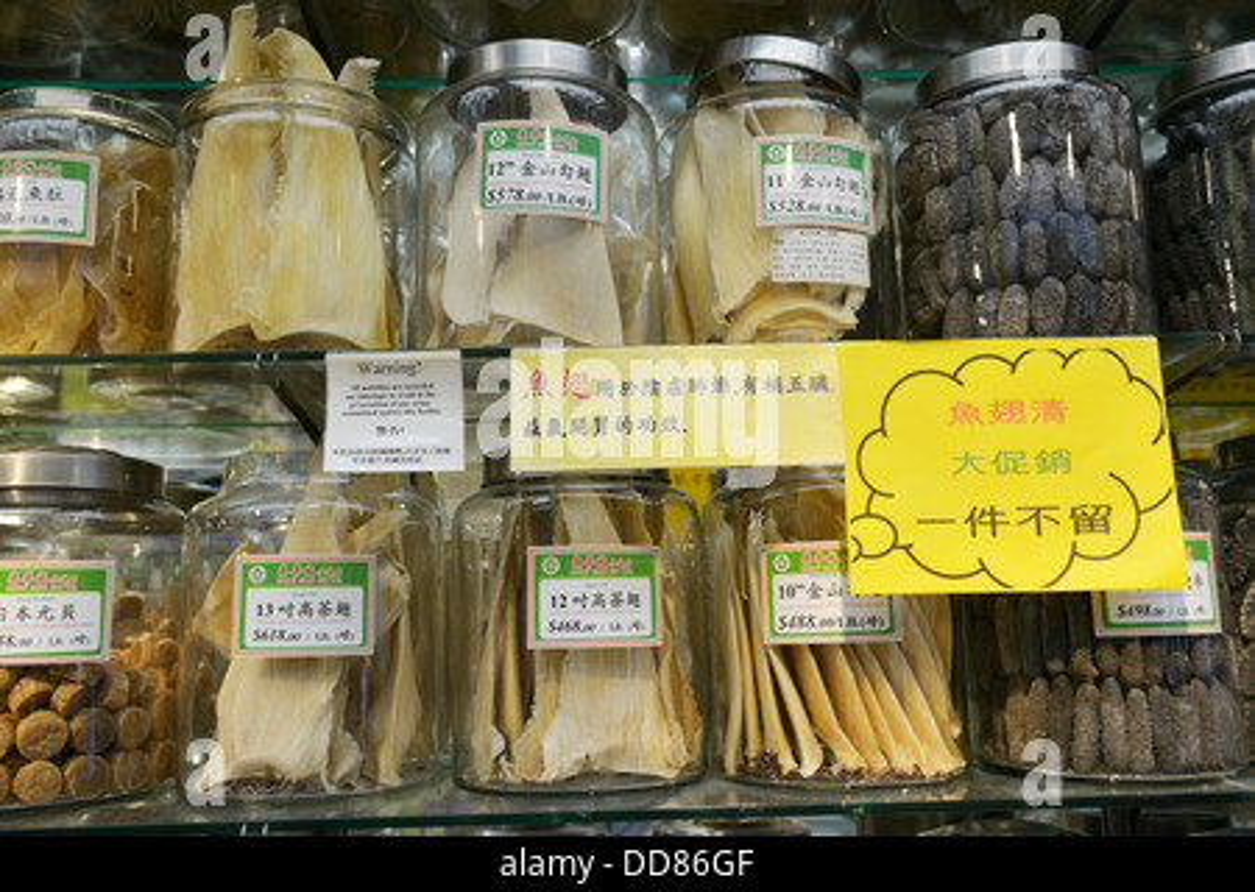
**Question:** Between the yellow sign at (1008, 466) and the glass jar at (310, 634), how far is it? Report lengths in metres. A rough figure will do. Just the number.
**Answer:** 0.6

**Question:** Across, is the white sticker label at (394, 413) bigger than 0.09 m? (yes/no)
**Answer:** Yes.

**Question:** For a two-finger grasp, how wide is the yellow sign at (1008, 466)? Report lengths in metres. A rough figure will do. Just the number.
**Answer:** 0.3

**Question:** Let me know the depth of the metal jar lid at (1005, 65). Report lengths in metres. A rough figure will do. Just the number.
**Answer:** 1.6

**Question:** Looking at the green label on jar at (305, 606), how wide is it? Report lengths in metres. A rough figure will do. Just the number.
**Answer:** 0.1

